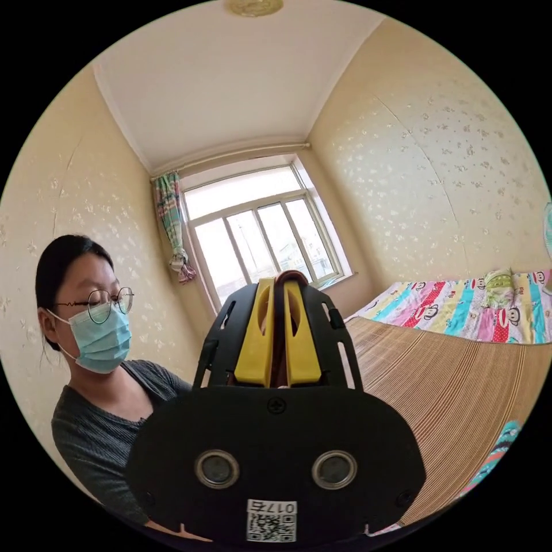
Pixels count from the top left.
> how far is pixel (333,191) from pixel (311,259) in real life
1.08 metres
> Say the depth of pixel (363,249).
2.06 metres
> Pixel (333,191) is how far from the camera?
2.08 metres
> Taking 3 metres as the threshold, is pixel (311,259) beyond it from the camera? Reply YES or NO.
NO
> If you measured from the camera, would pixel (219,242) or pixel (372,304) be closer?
Pixel (372,304)
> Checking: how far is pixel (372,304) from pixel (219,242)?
1.95 metres
